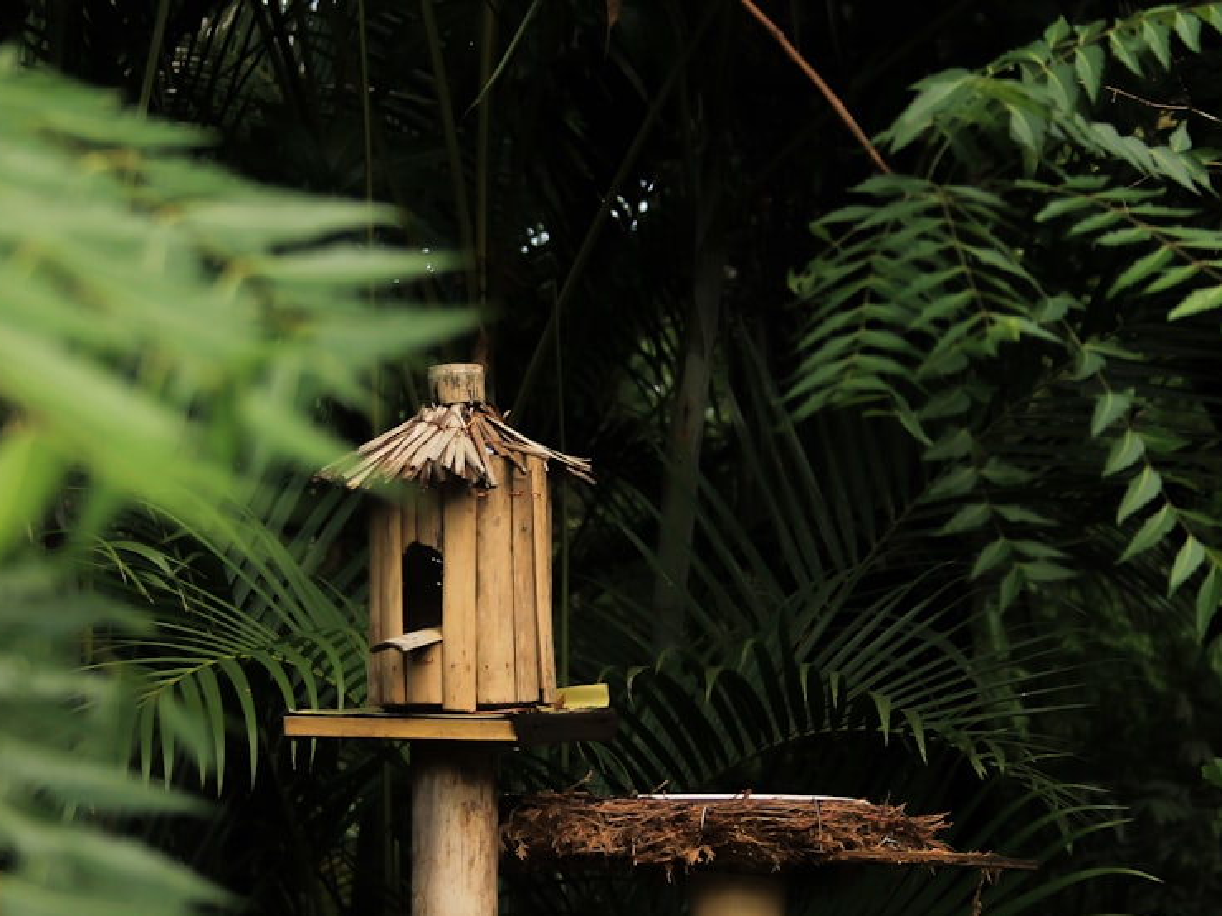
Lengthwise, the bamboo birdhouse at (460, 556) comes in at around 0.4 meters.
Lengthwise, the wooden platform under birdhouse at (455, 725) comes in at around 0.4 meters.
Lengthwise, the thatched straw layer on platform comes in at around 0.6 meters.
